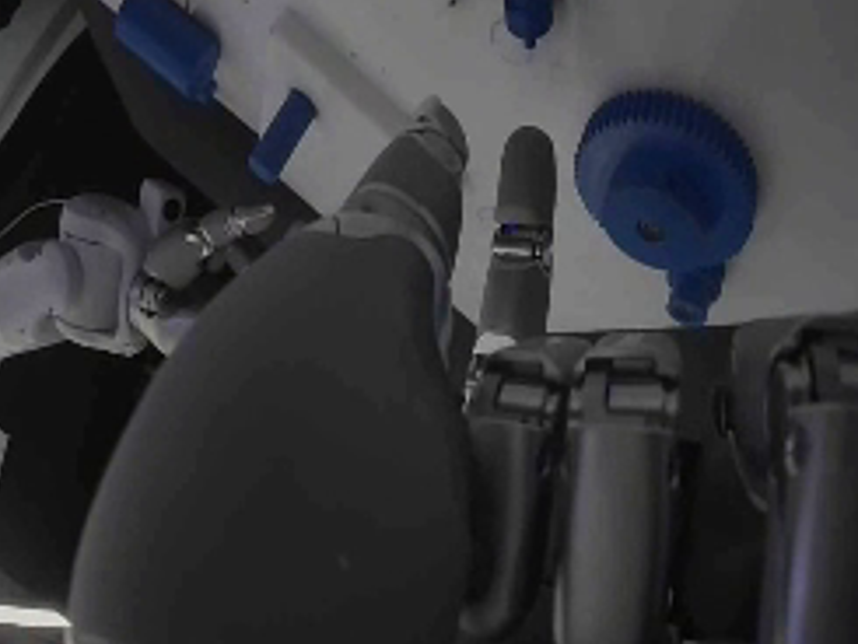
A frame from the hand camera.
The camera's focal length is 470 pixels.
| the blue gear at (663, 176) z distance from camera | 12.5 centimeters. |
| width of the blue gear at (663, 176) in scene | 5.9 centimeters. |
